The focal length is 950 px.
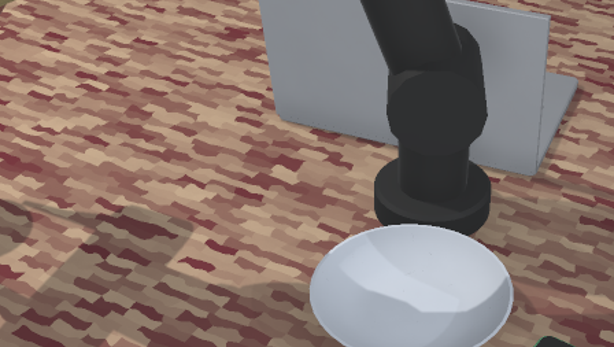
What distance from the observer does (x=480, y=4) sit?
2.980 feet

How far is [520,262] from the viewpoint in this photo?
0.903 meters

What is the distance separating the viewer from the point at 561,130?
3.561ft

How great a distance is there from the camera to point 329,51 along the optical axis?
1027mm

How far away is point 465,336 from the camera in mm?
816

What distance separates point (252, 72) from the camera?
122.6 centimetres

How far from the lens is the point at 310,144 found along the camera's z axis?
108.6cm

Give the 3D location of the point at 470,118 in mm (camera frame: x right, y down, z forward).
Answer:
(148, -50, 852)

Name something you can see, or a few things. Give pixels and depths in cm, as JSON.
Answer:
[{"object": "laptop", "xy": [351, 67], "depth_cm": 102.8}, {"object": "bowl", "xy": [411, 294], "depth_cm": 87.0}]

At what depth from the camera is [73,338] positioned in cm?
85.6
